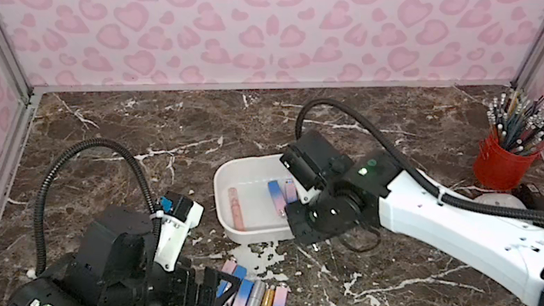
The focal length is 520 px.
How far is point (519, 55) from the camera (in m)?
1.215
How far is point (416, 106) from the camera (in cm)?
120.3
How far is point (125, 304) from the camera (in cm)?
58.0
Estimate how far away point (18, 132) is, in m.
1.209
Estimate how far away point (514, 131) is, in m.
0.992
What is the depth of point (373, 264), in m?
0.951
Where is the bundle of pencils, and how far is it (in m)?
(526, 125), 0.926 m
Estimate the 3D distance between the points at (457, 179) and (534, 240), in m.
0.603
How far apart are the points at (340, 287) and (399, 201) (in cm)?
41.1
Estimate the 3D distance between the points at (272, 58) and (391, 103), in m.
0.296
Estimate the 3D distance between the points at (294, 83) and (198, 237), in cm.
47.7
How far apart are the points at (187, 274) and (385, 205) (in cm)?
24.4
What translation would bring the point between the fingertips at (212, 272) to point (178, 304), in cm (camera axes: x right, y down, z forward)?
-3.4, 1.0, -10.1
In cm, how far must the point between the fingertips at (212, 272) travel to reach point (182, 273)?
11.0
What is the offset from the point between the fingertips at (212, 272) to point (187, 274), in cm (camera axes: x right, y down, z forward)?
-2.4, -2.7, -10.7
